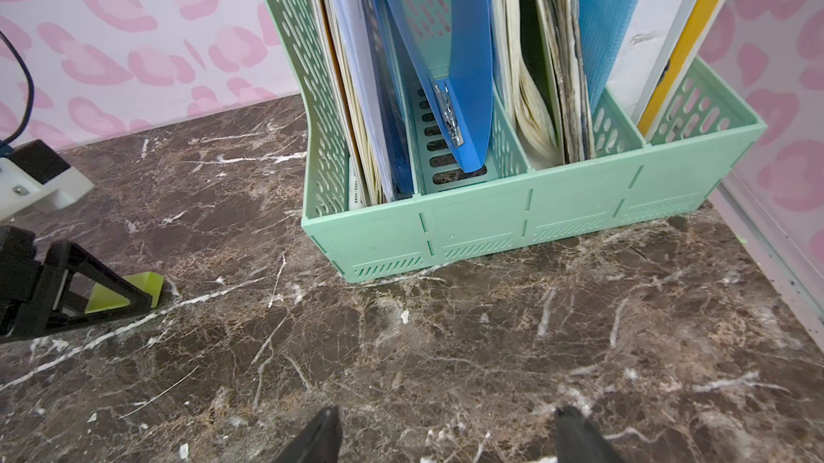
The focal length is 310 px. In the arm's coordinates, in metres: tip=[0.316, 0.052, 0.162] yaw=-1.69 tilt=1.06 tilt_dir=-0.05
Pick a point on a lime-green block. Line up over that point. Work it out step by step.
Lime-green block: pixel (104, 300)
Where the gripper would land: (474, 452)
Gap right in the image ≈ -0.327 m
Gap up in the image ≈ 0.107 m
Image right, in the arm's axes = (cos(yaw), sin(yaw)) = (cos(-1.69), sin(-1.69)) = (-0.119, -0.993)
Image up, in the arm's axes = (-sin(yaw), cos(yaw)) = (0.993, -0.119)
Move = gap right × image right + gap up × image up = -0.327 × (-0.119, -0.993) + 0.107 × (0.993, -0.119) = (0.145, 0.312) m
New position = tip + move = (0.316, 0.052) + (0.145, 0.312) = (0.461, 0.364) m
Distance to move = √(0.145² + 0.312²) = 0.344 m
Already lined up (within 0.02 m)? 0.344 ≥ 0.02, so no
